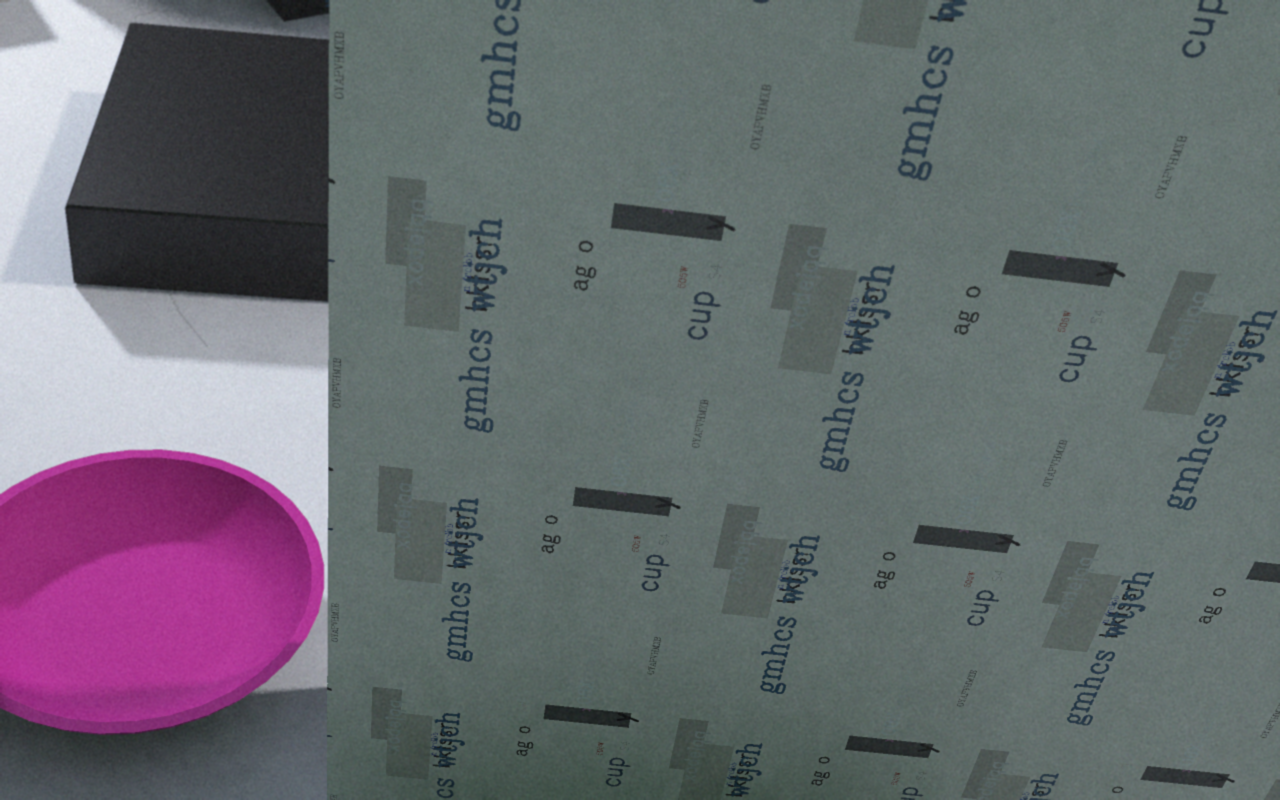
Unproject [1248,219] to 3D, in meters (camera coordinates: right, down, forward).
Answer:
(0.087, -0.026, 0.250)

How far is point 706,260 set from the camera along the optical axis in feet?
0.846

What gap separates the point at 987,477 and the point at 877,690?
0.187 ft

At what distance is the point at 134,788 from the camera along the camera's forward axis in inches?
15.04

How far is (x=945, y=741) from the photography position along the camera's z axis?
33.2cm

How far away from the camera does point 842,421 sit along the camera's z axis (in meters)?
0.278

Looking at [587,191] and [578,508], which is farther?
[578,508]

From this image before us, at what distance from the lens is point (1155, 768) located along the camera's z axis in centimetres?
33.6

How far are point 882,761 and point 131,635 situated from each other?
7.12 inches

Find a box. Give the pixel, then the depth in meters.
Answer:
[207,167], 0.506 meters

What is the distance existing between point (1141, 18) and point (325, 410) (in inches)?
11.66

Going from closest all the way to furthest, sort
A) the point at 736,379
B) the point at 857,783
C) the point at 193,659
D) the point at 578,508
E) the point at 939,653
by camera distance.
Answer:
the point at 736,379 < the point at 578,508 < the point at 939,653 < the point at 857,783 < the point at 193,659

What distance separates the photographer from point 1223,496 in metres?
0.287

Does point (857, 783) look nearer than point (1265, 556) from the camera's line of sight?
No

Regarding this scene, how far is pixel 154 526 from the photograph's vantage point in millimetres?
432

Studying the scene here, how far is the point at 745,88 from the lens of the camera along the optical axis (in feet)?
0.781

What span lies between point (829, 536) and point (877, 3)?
101 mm

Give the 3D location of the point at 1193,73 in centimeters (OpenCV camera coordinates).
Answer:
(7.4, -4.4, 23.4)
